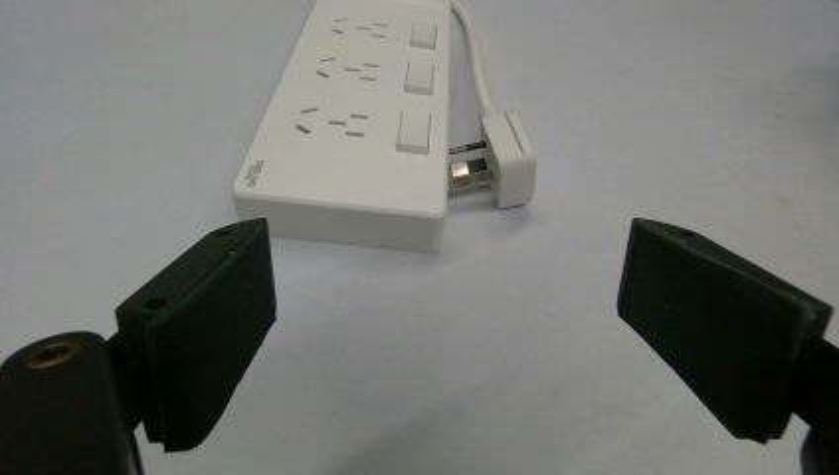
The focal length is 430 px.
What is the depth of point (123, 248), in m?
0.175
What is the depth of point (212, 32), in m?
0.277
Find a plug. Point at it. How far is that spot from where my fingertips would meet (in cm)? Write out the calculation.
Where the fingertips would meet: pixel (458, 262), depth ≈ 11.2 cm
Plug: pixel (501, 171), depth ≈ 18.0 cm
Ahead = object depth - fingertip depth = 18.0 - 11.2 = 6.8 cm
Right of the fingertips ≈ 2.5 cm
Down from the fingertips ≈ -3.4 cm
Straight-line distance = √(ahead² + right² + down²) = √(6.8² + 2.5² + (-3.4)²) = 8.0 cm
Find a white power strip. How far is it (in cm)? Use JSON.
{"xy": [341, 179], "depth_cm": 17.6}
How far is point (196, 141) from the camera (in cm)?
21.6
